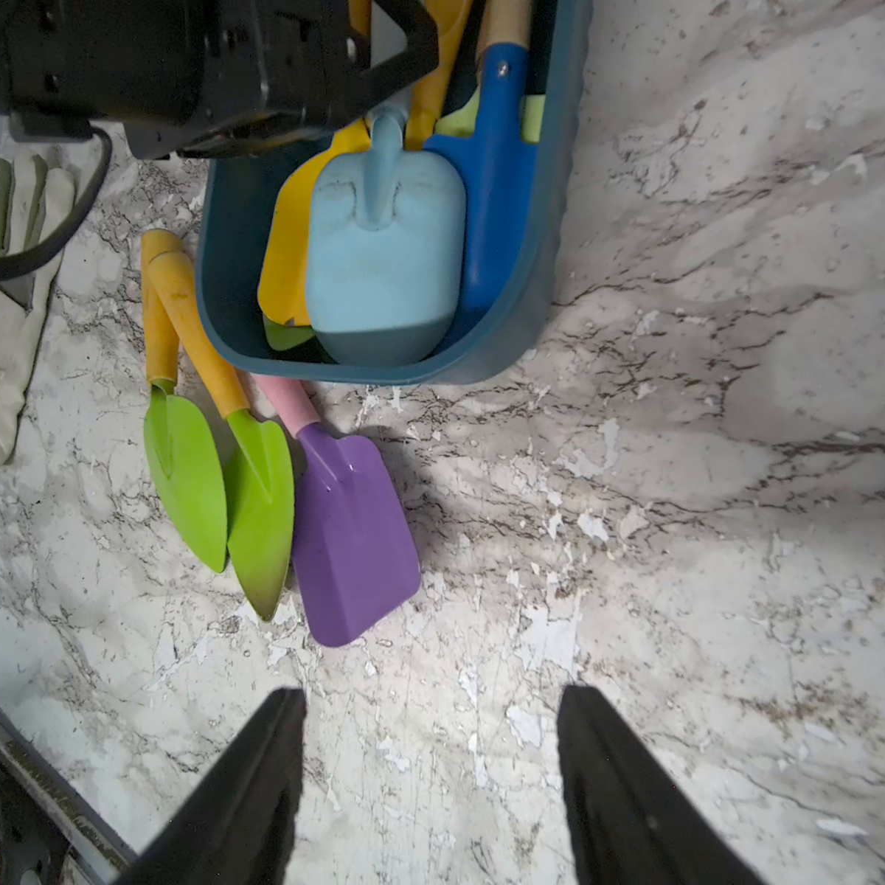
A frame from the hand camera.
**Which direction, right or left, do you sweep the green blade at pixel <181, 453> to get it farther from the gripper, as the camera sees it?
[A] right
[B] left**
[B] left

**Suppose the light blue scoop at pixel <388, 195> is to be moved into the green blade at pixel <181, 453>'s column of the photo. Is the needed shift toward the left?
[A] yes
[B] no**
[A] yes

